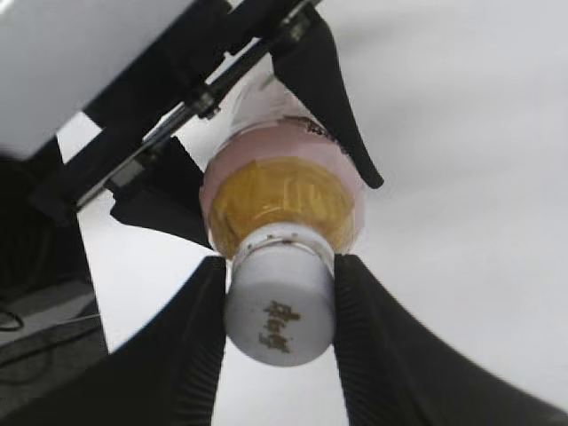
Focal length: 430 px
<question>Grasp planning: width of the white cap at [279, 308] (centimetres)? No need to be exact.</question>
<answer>~3cm</answer>
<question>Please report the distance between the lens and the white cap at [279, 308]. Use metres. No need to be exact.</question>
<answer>~0.11m</answer>
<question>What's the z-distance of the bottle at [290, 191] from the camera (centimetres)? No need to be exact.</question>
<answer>~14cm</answer>
